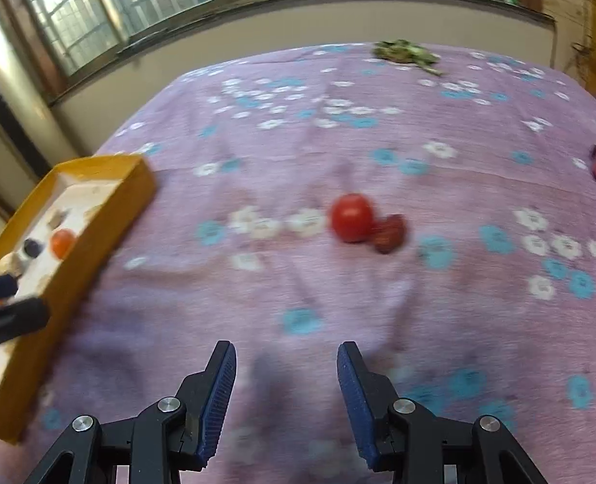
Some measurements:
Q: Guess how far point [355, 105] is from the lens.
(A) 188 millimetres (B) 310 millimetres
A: B
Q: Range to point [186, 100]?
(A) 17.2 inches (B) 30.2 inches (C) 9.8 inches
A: A
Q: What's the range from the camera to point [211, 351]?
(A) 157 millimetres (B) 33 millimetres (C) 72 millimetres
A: A
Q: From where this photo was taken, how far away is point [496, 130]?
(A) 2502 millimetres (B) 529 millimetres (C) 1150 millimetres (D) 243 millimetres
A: D
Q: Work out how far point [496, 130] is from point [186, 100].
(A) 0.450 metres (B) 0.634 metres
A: A
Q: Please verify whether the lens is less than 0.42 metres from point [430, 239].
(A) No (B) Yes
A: B
